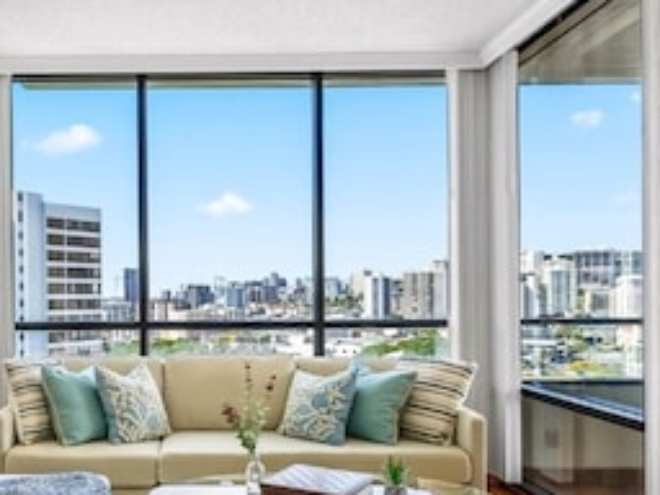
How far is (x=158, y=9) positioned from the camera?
438 centimetres

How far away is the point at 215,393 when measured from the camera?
4678 mm

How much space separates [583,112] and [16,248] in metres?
3.44

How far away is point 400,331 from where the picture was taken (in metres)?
5.63

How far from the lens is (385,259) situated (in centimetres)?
565

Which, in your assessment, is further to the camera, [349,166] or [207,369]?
[349,166]

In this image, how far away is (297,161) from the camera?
5.59m

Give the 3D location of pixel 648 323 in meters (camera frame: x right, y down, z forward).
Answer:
(1.35, 0.34, 3.86)

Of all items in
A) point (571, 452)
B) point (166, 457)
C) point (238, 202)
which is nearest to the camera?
point (166, 457)

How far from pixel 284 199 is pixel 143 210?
3.11ft

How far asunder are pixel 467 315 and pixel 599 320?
1173 millimetres

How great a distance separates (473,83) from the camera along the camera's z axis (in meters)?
5.65

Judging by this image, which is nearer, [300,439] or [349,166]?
[300,439]

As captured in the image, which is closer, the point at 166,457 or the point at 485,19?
the point at 166,457

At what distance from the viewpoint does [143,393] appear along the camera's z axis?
4332mm

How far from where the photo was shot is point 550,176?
196 inches

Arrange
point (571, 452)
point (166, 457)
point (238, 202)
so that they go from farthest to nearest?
point (238, 202)
point (571, 452)
point (166, 457)

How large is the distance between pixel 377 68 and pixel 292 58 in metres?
0.56

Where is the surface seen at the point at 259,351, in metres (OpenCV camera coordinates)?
(-0.49, 0.70, 5.45)

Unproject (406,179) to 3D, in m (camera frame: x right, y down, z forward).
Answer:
(0.47, -0.44, 5.70)

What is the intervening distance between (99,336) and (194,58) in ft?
6.25

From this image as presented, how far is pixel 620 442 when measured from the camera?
13.8 feet

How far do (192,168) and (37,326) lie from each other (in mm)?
1465
